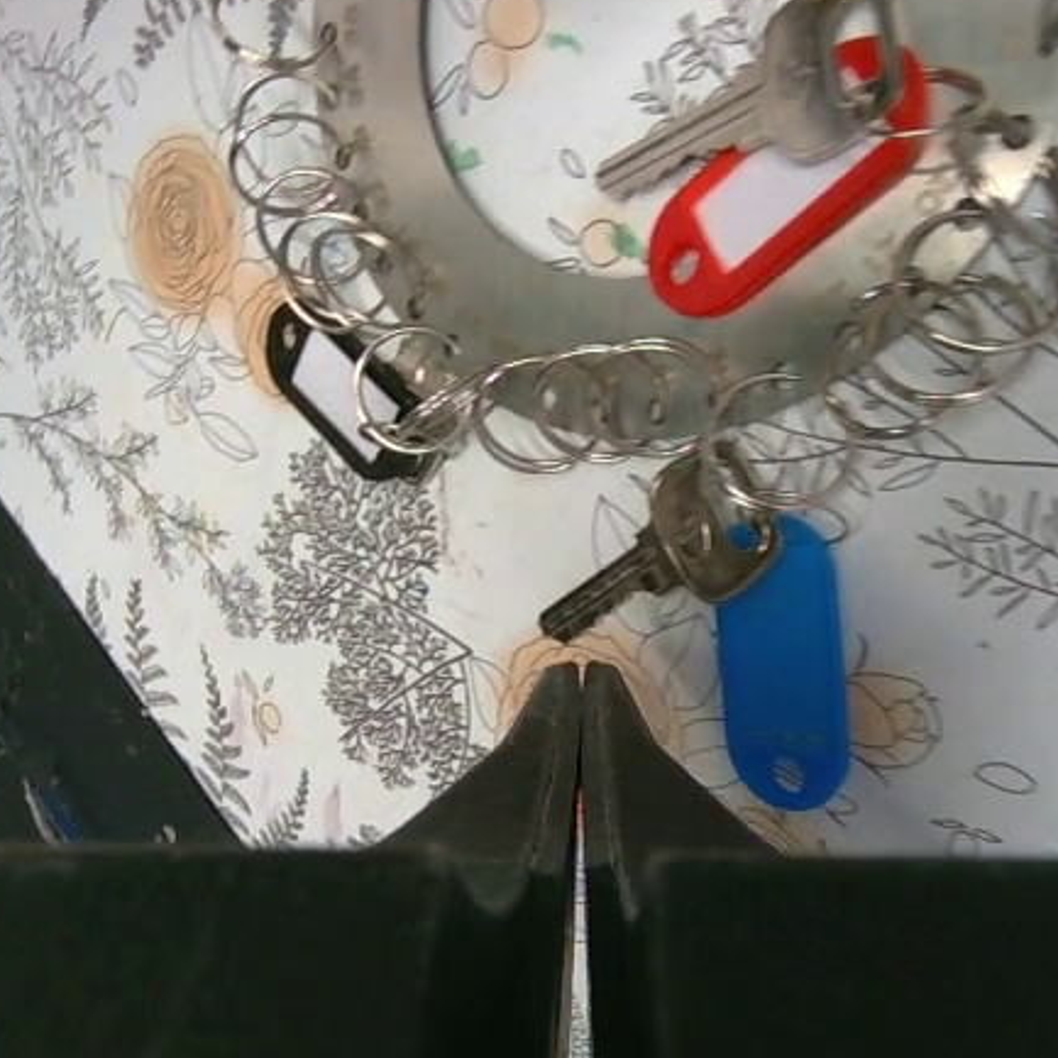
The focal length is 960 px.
If the screen darkens row by row starting at the bottom, which of the blue-tagged key @ (778, 634) or the black tag @ (311, 360) goes dark first?
Answer: The blue-tagged key
Which of the two gets the larger horizontal pixel coordinate, the blue-tagged key @ (778, 634) or the black tag @ (311, 360)?
Answer: The blue-tagged key
Copying the photo's arrangement of the black tag @ (311, 360) and the blue-tagged key @ (778, 634) onto a shelf, which side would the blue-tagged key @ (778, 634) occupy, right or left?
Answer: Right
From which side should air be blown at the red-tagged key @ (756, 208) to move it away from the photo's middle, left or right?
Answer: Left
